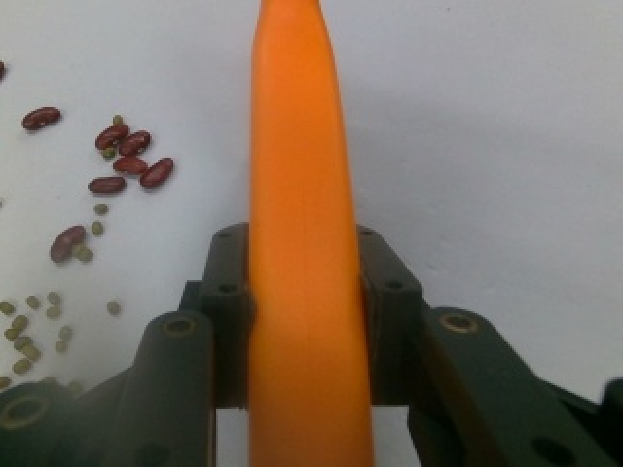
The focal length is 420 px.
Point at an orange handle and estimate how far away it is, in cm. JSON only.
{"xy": [310, 431], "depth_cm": 6.8}
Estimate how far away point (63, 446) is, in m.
0.054
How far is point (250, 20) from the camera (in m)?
0.212
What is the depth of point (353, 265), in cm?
8.0
